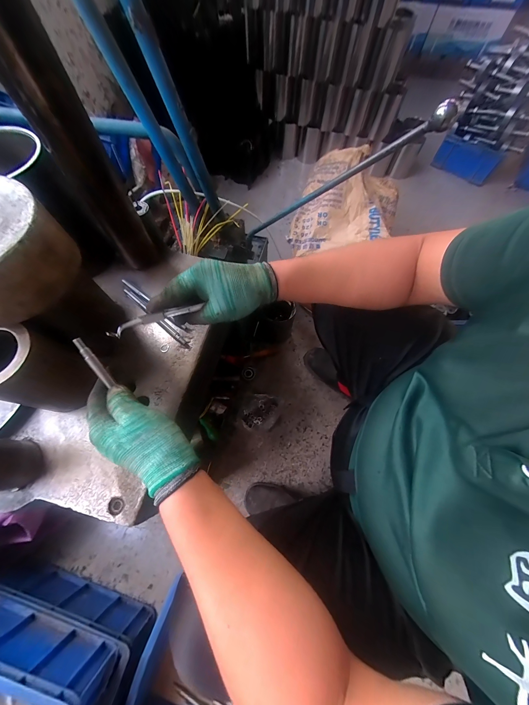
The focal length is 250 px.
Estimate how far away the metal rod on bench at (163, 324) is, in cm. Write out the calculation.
Opposite edges: (126, 286), (189, 344)
Physical size: about 15.5 cm
Size in pixels = sqrt((189 - 126)^2 + (344 - 286)^2) = 86 px
Distance = focal length * physical size / size in pixels = 250 * 15.5 / 86 = 45.1 cm
